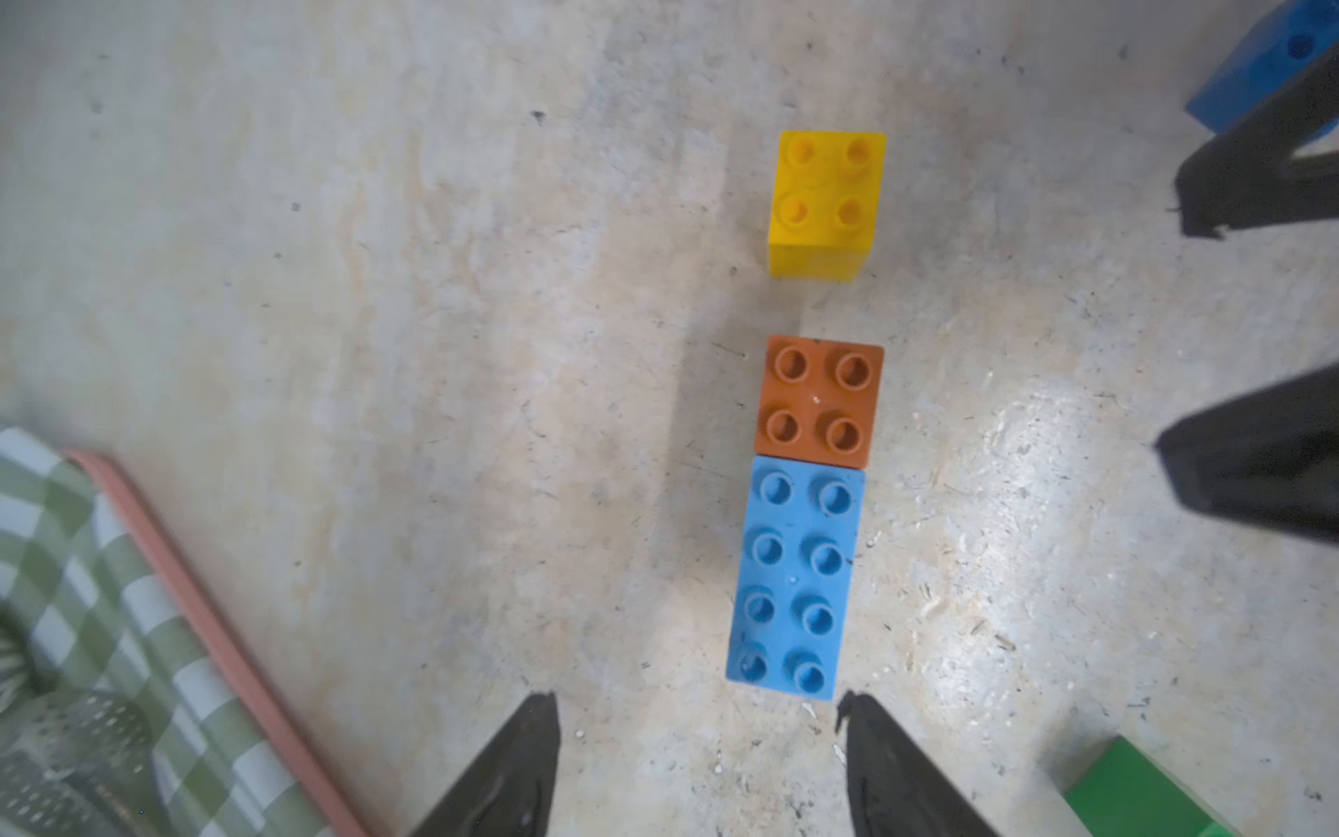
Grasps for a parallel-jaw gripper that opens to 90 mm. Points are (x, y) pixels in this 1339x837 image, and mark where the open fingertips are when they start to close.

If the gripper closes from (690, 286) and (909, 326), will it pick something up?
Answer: No

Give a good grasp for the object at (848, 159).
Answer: [[740, 225], [893, 229]]

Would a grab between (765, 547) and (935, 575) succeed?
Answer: No

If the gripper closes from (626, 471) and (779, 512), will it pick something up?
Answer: No

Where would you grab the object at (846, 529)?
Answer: [[713, 490], [879, 515]]

